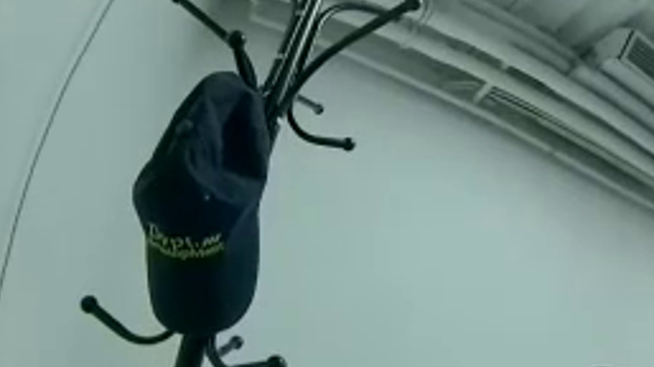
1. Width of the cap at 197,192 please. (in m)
0.128 meters
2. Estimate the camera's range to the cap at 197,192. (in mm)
347 millimeters
